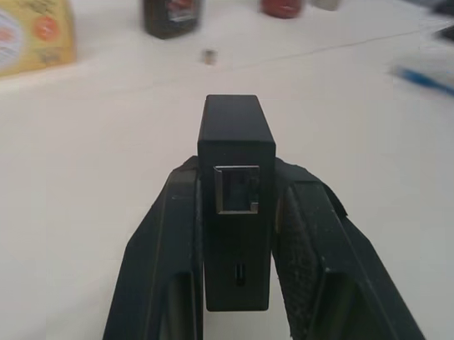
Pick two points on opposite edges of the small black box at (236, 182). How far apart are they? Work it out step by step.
True size ~ 6.7 cm
Edges: (236, 96), (236, 310)
Size in the image = 310 - 96 = 214 px
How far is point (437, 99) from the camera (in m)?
0.325
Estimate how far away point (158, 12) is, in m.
0.328
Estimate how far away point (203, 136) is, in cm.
8.3
